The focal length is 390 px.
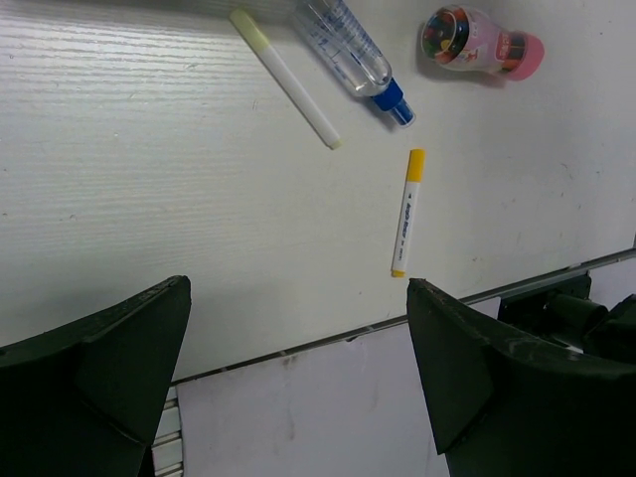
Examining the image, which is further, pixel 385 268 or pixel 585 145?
pixel 585 145

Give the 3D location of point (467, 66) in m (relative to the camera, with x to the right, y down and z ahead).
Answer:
(0.136, -0.152, 0.334)

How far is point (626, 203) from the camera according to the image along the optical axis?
59.2 cm

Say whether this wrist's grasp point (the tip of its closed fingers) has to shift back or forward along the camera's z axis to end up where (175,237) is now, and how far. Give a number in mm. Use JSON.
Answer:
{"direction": "forward", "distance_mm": 127}

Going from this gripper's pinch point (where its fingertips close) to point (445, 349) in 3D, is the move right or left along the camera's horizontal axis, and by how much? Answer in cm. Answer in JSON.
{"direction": "right", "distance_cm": 4.2}

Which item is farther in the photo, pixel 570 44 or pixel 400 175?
pixel 570 44

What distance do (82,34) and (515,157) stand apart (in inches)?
16.67

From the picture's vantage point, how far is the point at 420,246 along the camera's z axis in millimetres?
395

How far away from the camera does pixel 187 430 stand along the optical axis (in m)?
0.31

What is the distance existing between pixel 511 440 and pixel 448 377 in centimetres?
3.2

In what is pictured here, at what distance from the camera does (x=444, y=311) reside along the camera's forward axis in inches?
4.19

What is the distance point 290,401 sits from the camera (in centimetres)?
35.2

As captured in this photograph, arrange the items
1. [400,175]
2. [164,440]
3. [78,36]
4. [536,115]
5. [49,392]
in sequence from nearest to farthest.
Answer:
1. [49,392]
2. [78,36]
3. [164,440]
4. [400,175]
5. [536,115]

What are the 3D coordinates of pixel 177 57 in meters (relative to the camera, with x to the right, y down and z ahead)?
(-0.087, -0.121, 0.252)

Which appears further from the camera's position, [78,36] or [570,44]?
[570,44]

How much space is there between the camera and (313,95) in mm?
304

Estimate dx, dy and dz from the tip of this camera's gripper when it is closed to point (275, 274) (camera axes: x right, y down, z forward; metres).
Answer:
(-0.023, 0.010, 0.172)

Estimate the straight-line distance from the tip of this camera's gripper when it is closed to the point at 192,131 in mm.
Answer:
167

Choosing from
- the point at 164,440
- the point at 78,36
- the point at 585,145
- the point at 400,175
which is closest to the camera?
the point at 78,36

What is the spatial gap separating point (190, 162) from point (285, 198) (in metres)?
0.08

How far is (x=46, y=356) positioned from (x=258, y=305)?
0.25 meters

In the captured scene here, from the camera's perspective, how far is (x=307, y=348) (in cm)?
35.2

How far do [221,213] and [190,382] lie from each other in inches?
5.26

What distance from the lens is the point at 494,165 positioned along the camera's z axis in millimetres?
424

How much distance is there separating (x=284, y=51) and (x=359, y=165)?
0.360ft

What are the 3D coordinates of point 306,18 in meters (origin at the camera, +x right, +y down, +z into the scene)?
(-0.003, -0.163, 0.282)

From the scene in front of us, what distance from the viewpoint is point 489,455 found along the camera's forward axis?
0.264ft
